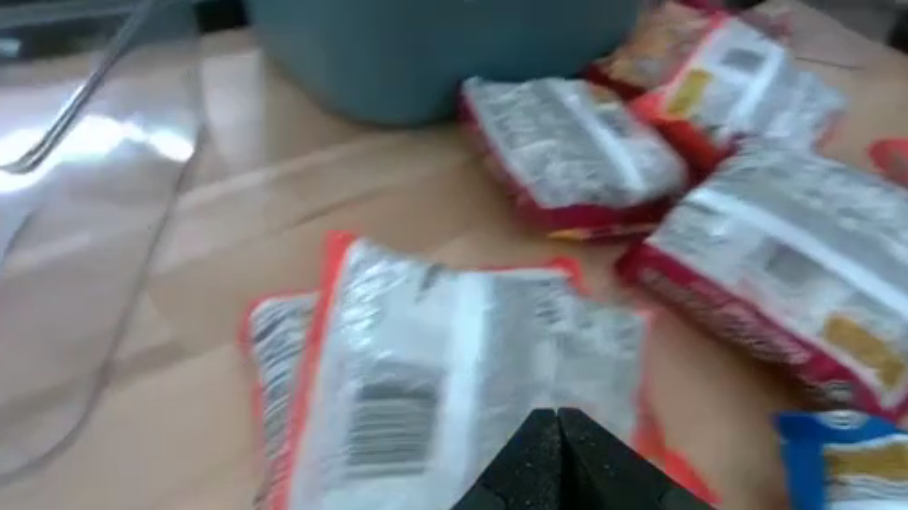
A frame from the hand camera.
Pushing the red-edged packet at (590, 171) in a straight line until it touches the barcode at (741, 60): which way does the red-edged packet at (590, 171) travel in the camera's view, right or left?
1) left
2) right
Answer:
2
If a card slides sideways across the lens and the barcode is still visible after the red-edged packet at (590, 171) is hidden, which side did the card come from, left or right?
1) left
2) right
Answer:
1
